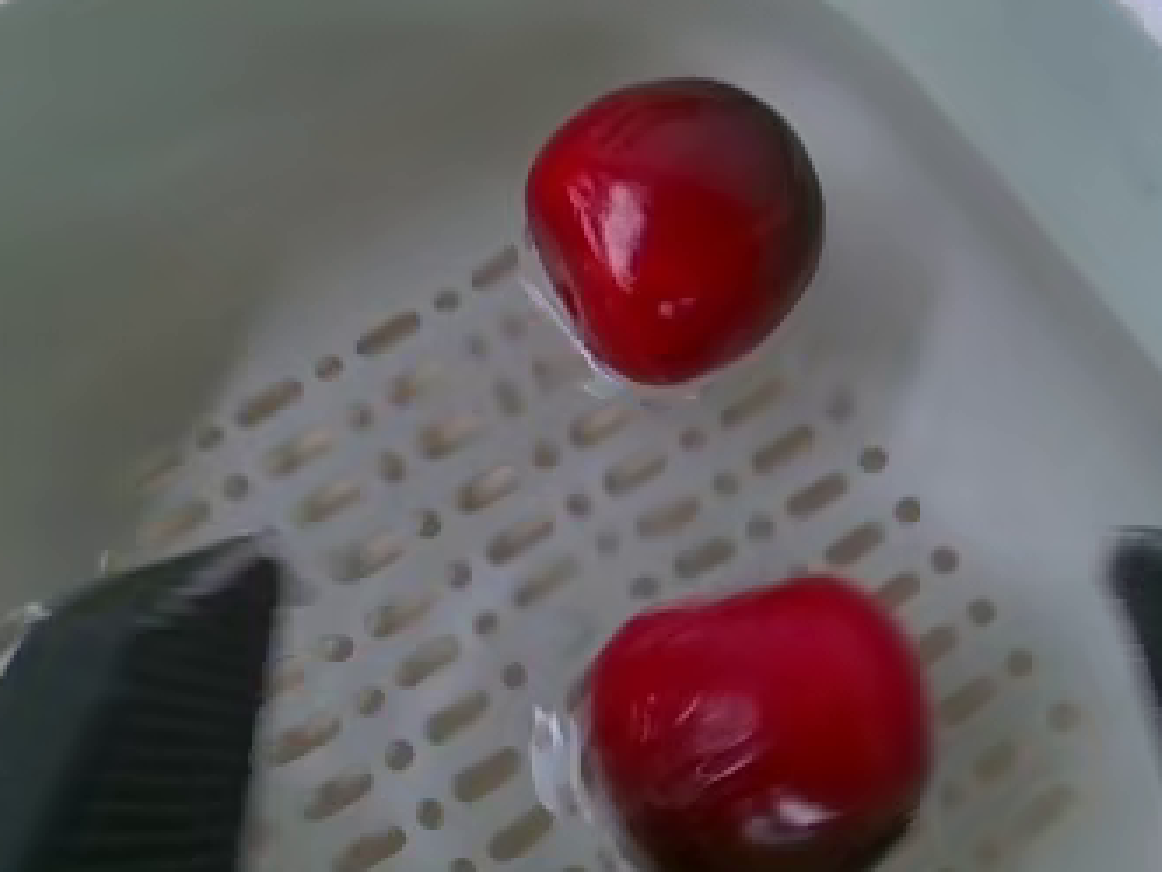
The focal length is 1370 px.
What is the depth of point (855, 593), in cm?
15.3
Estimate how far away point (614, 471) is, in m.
0.177
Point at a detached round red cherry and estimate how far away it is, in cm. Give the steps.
Pixel: (673, 194)
Endpoints: (616, 91), (744, 348)
Size in pixels = sqrt((744 - 616)^2 + (348 - 91)^2) = 287 px
Physical size: about 3.3 cm
Depth = focal length * physical size / size in pixels = 1370 * 3.3 / 287 = 15.8 cm
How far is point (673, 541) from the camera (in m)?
0.175
